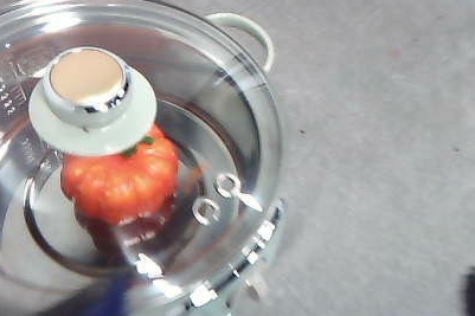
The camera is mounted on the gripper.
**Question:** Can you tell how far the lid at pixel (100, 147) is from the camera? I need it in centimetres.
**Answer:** 31.4 cm.

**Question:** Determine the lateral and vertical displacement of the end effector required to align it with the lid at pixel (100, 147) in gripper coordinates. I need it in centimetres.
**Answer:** 11.4 cm to the left, 2.1 cm down.

